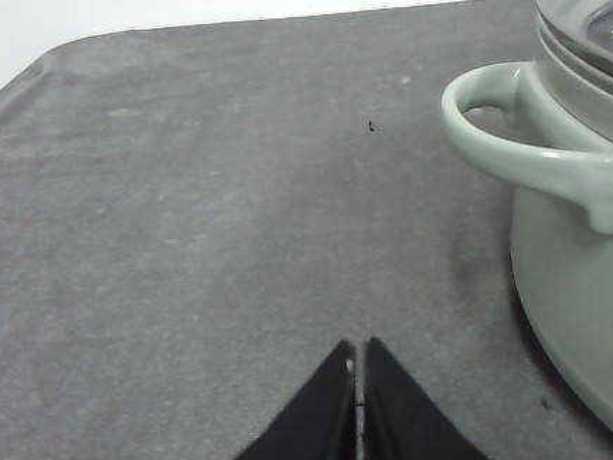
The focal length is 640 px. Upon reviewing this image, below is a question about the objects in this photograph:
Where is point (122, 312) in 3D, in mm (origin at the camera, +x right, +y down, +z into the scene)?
(-93, 41, 340)

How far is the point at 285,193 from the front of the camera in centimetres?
41.4

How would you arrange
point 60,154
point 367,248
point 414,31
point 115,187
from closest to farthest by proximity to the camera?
point 367,248 → point 115,187 → point 60,154 → point 414,31

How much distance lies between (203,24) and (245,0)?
59mm

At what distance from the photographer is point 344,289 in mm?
329

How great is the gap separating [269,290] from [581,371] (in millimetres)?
168

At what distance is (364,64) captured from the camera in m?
0.59

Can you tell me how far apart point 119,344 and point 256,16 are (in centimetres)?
50.3

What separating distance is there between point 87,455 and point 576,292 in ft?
0.66

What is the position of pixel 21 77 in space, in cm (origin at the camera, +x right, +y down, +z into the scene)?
(-28.8, -15.6, 68.3)

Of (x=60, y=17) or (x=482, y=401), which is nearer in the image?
(x=482, y=401)

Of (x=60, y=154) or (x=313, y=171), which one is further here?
(x=60, y=154)

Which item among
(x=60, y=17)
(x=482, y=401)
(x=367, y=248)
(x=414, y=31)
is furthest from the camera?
(x=60, y=17)

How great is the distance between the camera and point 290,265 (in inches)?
13.85

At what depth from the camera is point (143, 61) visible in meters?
0.68

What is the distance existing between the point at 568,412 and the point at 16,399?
23.6cm

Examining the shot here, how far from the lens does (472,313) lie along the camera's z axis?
0.30 m

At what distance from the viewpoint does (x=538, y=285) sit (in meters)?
0.23

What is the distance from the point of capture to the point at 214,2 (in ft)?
2.37

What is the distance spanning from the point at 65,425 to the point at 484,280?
20.0cm

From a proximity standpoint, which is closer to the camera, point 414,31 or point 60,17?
point 414,31

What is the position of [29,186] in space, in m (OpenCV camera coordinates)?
(-0.191, -0.031, 0.469)

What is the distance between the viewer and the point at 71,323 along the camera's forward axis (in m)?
0.34
